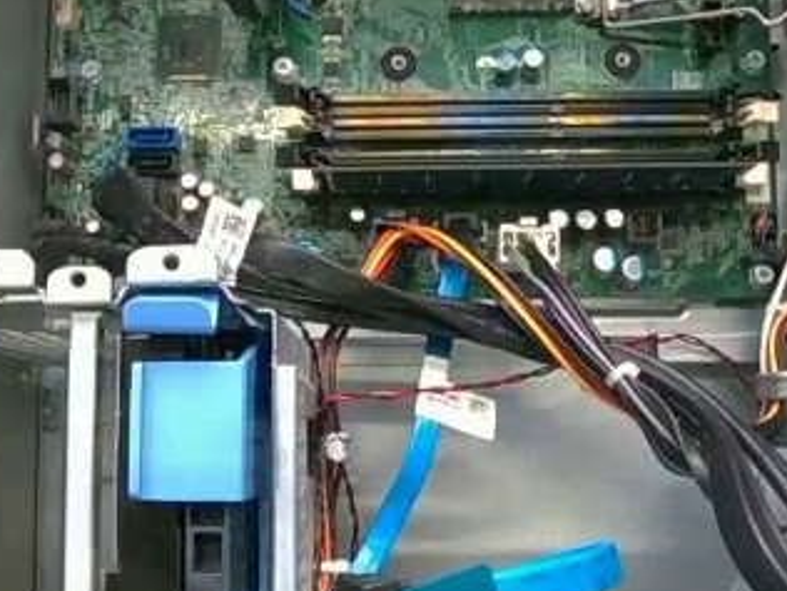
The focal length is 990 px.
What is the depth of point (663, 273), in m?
0.32
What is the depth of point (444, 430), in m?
0.34
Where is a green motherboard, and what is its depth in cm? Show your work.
Position in the image: (414, 68)
Edges: (53, 27), (763, 27)
Size in pixels = 763 − 53 = 710 px
Physical size ≈ 23.9 cm
Distance from the camera = focal length × physical size / size in pixels = 990 × 23.9 / 710 = 33.3 cm
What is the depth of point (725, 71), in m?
0.33
